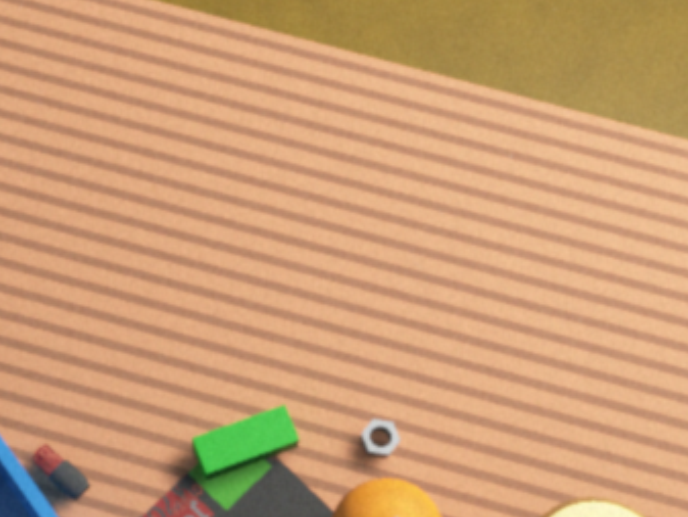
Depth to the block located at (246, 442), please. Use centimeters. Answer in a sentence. The photo places the block located at (246, 442) at a depth of 93.4 cm.
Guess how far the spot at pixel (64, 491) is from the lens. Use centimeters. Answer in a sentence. From the viewpoint of this photo, the spot at pixel (64, 491) is 91.9 cm away.
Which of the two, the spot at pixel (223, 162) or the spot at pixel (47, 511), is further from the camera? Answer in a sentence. Ranking the spot at pixel (223, 162) and the spot at pixel (47, 511) by depth, the farther comes out as the spot at pixel (223, 162).
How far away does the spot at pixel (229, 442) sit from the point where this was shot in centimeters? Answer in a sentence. The spot at pixel (229, 442) appears at a camera distance of 93.3 cm.
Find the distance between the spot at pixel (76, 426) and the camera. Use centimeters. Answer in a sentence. Measured from the camera, the spot at pixel (76, 426) is 94.4 cm away.
